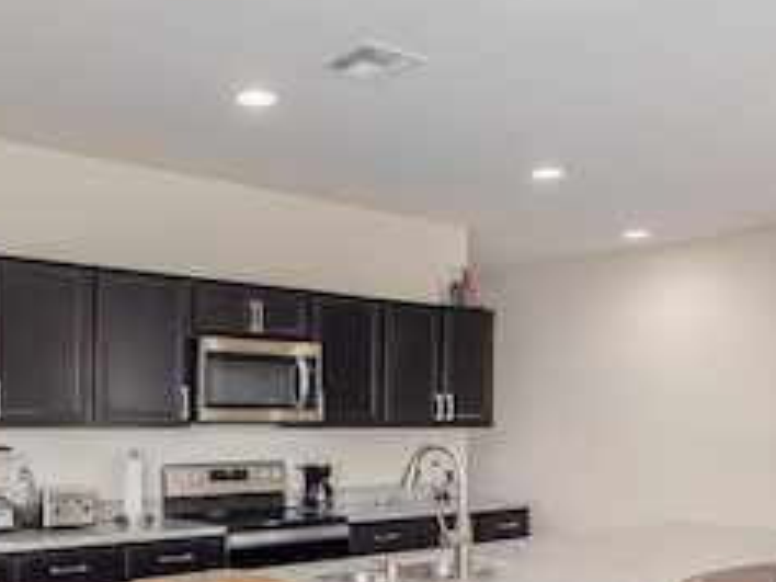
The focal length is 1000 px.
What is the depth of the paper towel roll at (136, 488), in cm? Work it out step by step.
Opposite edges: (134, 449), (136, 528)
True size ≈ 38.5 cm
Size in the image = sqrt((136 - 134)^2 + (528 - 449)^2) = 79 px
Depth = focal length * true size / size in the image = 1000 * 38.5 / 79 = 487.3 cm
